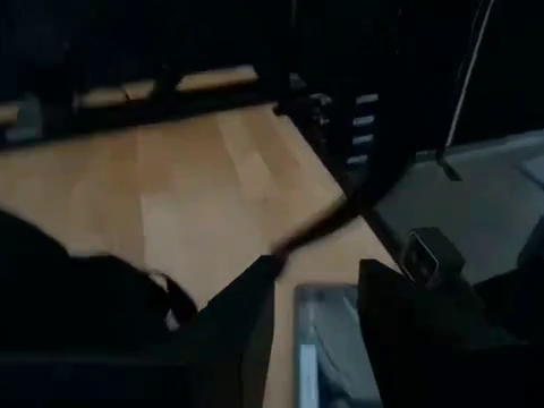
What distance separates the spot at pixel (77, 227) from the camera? Roughly 18 inches.
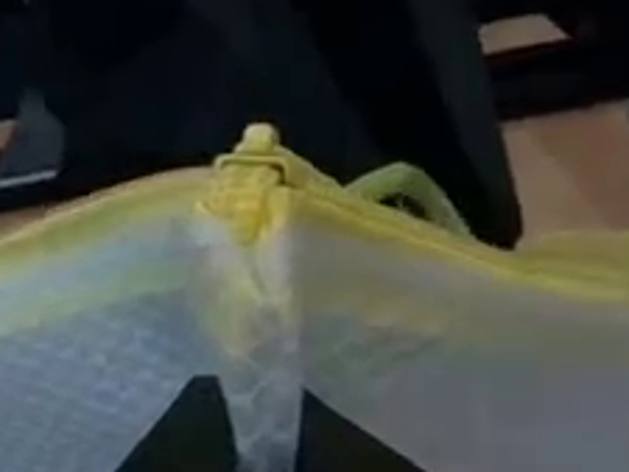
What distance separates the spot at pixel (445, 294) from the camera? Roughly 5 inches.
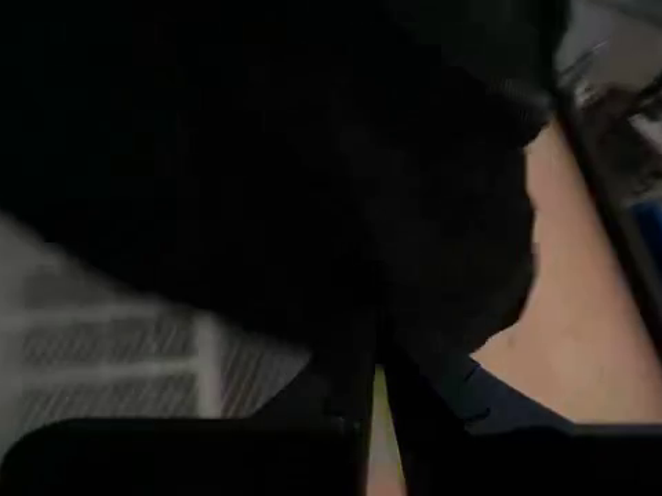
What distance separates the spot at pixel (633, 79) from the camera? Roughly 96 inches.
